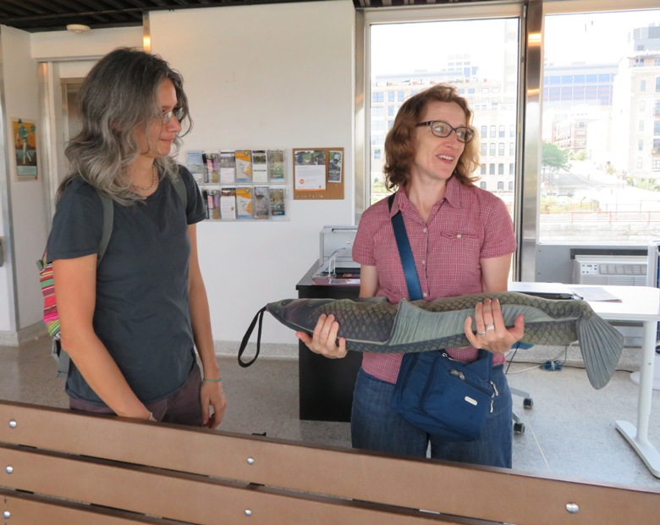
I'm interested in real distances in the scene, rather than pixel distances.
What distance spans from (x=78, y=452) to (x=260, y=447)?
429 millimetres

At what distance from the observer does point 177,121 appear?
1429mm

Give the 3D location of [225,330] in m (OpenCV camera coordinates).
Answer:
(-0.88, 0.57, 4.73)

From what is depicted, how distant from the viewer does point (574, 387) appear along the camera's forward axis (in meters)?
3.98

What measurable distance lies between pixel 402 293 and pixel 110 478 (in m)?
0.82

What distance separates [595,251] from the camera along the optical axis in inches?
175

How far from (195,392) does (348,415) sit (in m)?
2.03

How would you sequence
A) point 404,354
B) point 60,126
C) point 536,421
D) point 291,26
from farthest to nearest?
point 60,126, point 291,26, point 536,421, point 404,354

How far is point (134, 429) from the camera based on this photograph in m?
1.18

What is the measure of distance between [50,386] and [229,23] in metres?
3.06

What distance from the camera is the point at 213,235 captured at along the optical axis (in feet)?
15.3

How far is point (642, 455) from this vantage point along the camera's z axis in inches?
117

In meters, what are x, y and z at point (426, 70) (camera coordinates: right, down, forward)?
(0.80, -1.57, 4.61)

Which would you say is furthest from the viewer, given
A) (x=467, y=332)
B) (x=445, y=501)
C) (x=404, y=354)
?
(x=404, y=354)

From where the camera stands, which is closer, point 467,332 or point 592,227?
point 467,332

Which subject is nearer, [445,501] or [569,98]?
[445,501]

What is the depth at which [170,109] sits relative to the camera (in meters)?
1.39

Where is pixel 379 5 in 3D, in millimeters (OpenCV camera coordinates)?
(393, -2039, 4457)

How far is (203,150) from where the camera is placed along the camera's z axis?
15.1ft

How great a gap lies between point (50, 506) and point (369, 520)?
67cm

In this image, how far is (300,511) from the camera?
105cm

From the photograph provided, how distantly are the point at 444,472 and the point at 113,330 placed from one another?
2.65 ft

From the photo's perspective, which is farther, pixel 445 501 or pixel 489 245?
pixel 489 245
